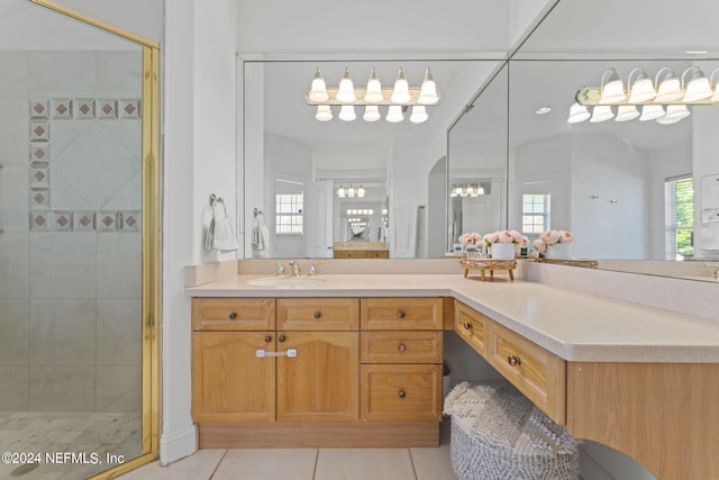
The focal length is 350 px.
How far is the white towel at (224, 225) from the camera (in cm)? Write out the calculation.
Opposite edges: (216, 197), (228, 252)
Real size ~ 29.9 cm
Size in pixels = sqrt((228 - 216)**2 + (252 - 197)**2) = 56 px
Depth = focal length * real size / size in pixels = 350 * 29.9 / 56 = 186.9 cm
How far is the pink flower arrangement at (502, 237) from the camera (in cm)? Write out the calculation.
Opposite edges: (482, 239), (529, 240)
Real size ~ 27.6 cm
Size in pixels = sqrt((529 - 482)**2 + (240 - 239)**2) = 47 px
Depth = focal length * real size / size in pixels = 350 * 27.6 / 47 = 205.5 cm
